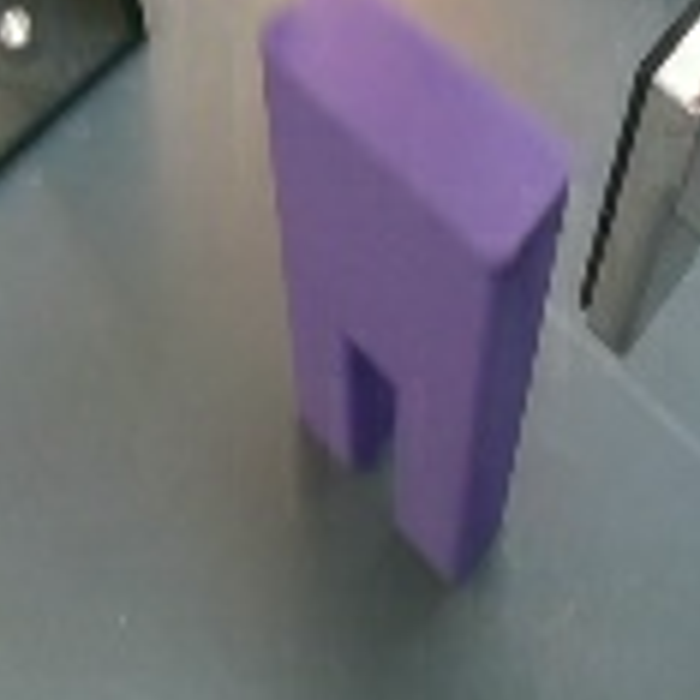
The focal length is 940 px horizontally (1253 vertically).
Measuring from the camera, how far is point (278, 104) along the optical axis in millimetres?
159

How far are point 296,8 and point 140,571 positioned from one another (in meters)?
0.115

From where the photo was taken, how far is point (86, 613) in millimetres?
222

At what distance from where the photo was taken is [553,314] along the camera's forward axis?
0.250 m

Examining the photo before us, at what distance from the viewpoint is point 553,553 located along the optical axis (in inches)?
8.86

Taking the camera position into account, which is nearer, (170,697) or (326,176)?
(326,176)

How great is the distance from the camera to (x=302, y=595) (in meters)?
0.223

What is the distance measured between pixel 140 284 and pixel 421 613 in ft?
0.332

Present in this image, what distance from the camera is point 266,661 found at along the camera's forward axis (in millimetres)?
217

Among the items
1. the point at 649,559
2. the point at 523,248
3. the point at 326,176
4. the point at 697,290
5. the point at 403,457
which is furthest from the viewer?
the point at 697,290

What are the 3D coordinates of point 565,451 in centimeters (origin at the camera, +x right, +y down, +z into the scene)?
(5.4, 1.9, 23.5)

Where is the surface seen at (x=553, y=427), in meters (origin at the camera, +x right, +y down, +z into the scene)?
(0.051, 0.014, 0.238)

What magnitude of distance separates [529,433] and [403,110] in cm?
10.7

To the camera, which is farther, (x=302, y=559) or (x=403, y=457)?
(x=302, y=559)

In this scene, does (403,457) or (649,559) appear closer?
(403,457)

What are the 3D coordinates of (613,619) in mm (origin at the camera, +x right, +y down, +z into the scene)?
(61, 46, 219)

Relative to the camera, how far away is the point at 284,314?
0.252 metres

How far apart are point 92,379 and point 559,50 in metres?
0.158

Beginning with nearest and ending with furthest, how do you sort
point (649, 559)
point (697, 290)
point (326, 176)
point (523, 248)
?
point (523, 248), point (326, 176), point (649, 559), point (697, 290)

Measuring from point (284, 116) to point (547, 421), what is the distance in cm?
10.8

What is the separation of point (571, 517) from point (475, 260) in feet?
0.339

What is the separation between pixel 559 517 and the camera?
228 mm

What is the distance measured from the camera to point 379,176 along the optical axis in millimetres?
147
